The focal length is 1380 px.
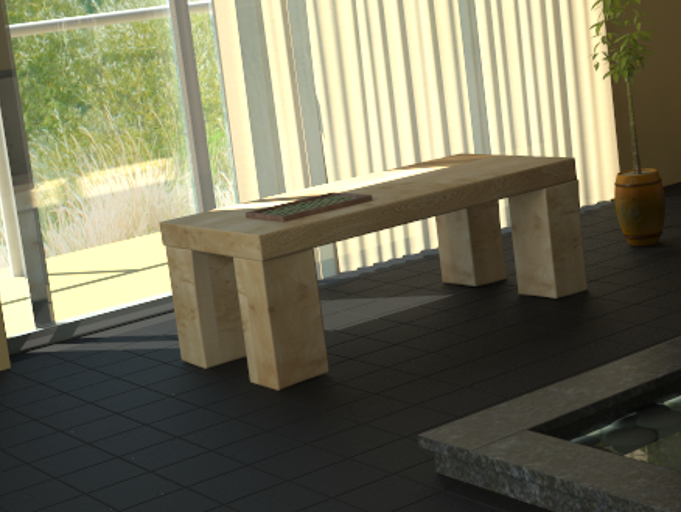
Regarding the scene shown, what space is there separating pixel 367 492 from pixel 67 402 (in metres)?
1.19

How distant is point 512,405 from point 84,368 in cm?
153

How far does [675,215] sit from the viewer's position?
506 cm

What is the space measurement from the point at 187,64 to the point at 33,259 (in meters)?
0.82

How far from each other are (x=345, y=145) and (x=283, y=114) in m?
0.28

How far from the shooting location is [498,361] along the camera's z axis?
351cm

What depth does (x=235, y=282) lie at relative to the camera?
12.5 ft

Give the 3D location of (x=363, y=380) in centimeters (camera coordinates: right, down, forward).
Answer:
(6, 31, 350)

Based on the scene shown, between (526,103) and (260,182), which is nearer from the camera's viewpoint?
(260,182)

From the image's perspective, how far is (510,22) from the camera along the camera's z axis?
505 cm

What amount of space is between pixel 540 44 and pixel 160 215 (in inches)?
64.6

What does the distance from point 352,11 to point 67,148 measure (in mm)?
1079

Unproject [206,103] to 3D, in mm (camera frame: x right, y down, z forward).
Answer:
(-452, -513, 4614)

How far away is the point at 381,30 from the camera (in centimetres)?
473

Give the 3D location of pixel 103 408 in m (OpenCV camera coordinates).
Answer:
(-0.60, 0.39, 3.55)

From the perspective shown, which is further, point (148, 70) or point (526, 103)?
point (526, 103)

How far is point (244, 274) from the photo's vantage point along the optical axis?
3511 millimetres

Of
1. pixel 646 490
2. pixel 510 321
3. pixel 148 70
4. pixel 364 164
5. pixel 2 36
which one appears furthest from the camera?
pixel 364 164

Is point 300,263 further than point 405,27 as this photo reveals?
No

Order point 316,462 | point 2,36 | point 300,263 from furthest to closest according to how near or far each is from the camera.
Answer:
point 2,36, point 300,263, point 316,462

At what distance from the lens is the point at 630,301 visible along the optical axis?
12.9 feet

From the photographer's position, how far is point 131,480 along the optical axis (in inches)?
118

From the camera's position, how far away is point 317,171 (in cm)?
462
